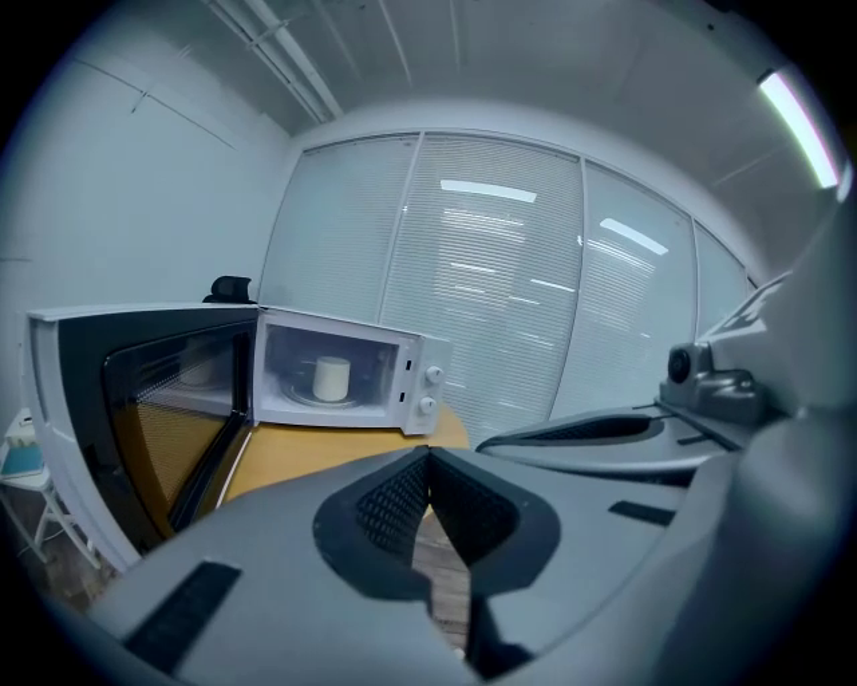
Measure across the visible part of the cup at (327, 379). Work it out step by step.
Physical size ≈ 8.5 cm
Edges: (313, 377), (348, 382)
Size in pixels = √((348 - 313)² + (382 - 377)²) = 35 px
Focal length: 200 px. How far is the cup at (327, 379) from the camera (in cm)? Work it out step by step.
Distance from the camera = focal length · physical size / size in pixels = 200 · 8.5 / 35 = 48.6 cm
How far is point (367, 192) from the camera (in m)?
1.20
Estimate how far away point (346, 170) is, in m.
1.23
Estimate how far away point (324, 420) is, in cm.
41.7
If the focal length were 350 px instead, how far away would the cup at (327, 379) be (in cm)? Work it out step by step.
Distance from the camera = focal length · physical size / size in pixels = 350 · 8.5 / 35 = 85.0 cm
